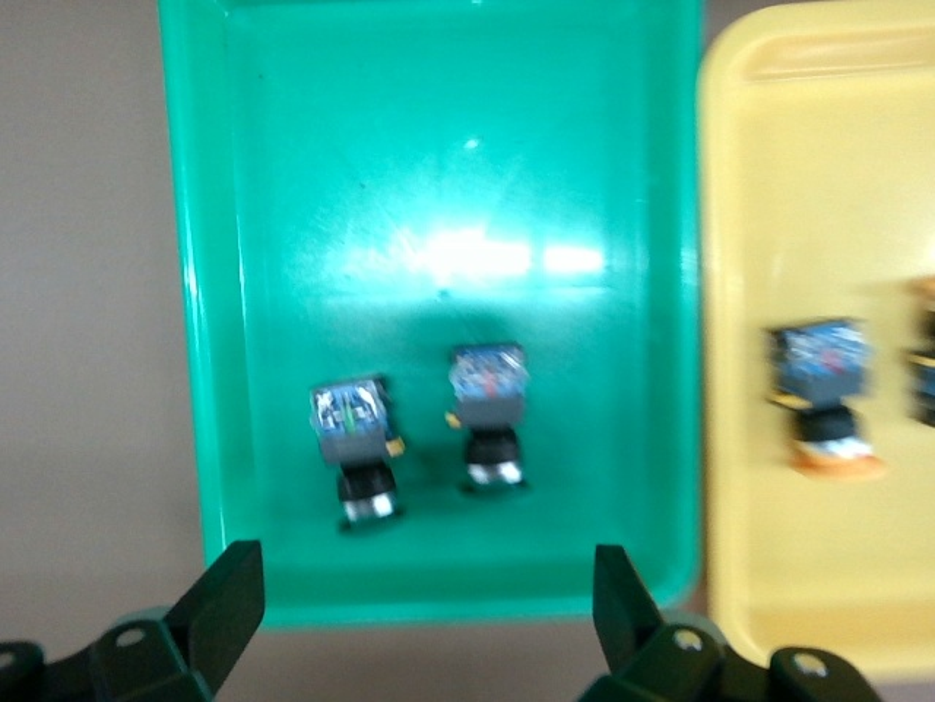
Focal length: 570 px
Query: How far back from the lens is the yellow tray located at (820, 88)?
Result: 28.7 centimeters.
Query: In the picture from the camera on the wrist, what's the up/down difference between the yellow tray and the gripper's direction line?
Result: 18.0 centimeters up.
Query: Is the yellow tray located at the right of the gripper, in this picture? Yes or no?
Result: Yes.
